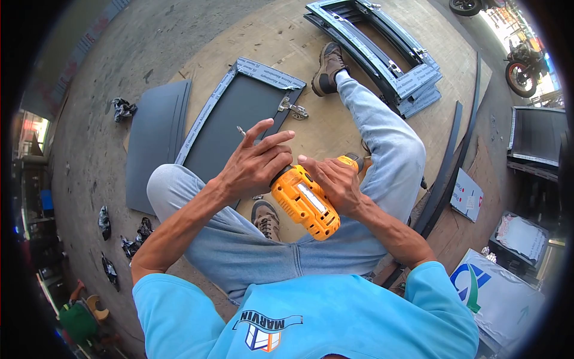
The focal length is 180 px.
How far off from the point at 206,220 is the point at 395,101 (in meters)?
0.724

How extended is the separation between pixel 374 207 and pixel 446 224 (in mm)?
701

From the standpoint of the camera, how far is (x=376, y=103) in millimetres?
439

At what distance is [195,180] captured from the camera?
1.105 feet

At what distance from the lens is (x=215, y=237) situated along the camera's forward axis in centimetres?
30.8

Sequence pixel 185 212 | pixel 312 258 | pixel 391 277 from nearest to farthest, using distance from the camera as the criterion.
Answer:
pixel 185 212
pixel 312 258
pixel 391 277

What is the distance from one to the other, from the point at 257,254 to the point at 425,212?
0.727 meters

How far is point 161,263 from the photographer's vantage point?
0.232 metres

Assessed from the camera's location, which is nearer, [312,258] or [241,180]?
[241,180]

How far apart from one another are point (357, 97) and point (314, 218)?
0.400 m

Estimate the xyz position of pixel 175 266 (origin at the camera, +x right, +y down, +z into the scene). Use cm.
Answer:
(-57.3, 44.0, 68.0)

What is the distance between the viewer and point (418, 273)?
24.4 centimetres

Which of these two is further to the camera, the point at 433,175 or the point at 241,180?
the point at 433,175

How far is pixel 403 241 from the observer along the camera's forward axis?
0.979ft

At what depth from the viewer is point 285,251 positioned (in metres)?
0.342

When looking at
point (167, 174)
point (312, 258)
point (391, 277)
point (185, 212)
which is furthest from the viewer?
point (391, 277)

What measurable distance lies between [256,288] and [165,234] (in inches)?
7.44

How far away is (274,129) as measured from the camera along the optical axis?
0.652 meters

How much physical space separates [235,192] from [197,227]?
9.6 cm

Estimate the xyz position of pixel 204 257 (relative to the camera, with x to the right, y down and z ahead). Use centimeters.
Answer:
(-17.0, 15.5, 29.8)

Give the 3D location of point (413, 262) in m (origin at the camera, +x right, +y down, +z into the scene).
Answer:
(0.248, 0.176, 0.285)

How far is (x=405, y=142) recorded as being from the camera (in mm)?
334

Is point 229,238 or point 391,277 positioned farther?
point 391,277
